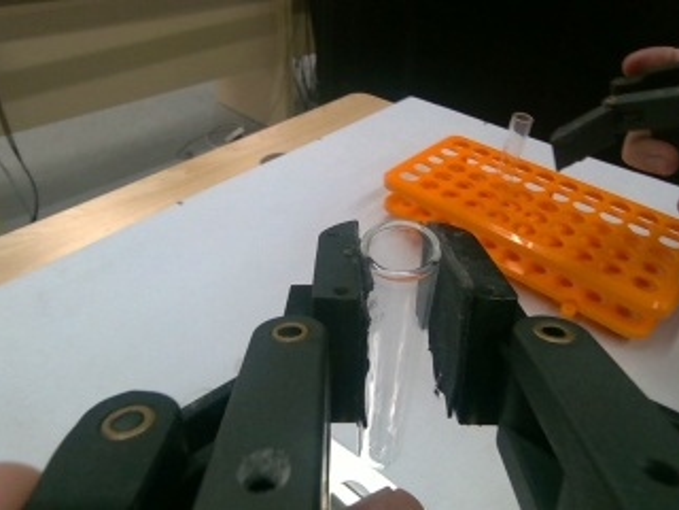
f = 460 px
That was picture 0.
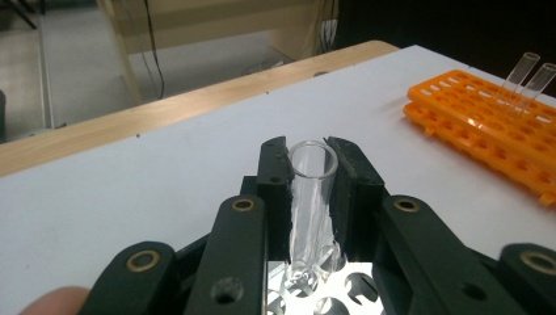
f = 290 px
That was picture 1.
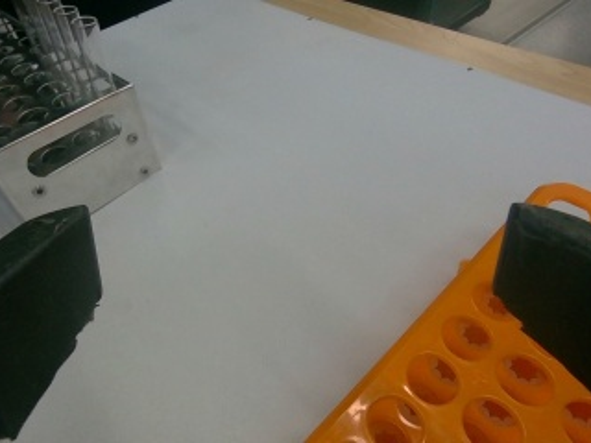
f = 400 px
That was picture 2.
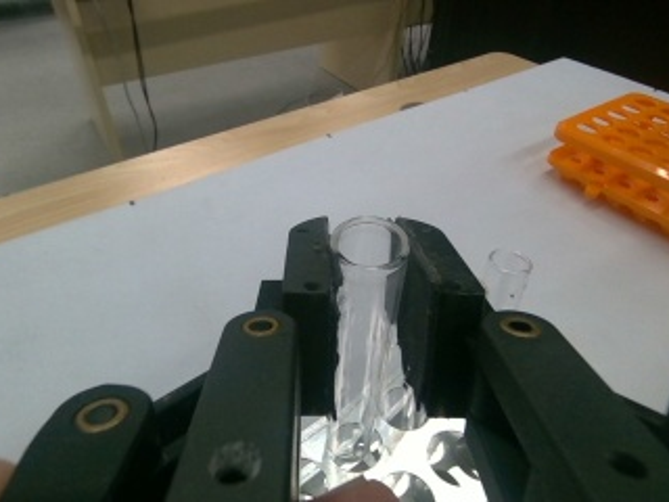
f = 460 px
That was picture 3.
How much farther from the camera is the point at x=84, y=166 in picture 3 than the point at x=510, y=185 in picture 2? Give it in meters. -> 1.36 meters.
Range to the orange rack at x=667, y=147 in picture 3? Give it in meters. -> Roughly 0.36 meters.
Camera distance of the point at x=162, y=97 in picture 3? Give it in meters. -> Roughly 2.01 meters.
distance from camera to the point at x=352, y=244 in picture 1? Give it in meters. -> Roughly 0.09 meters.
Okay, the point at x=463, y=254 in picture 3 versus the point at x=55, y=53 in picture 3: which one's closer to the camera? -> The point at x=463, y=254 in picture 3.
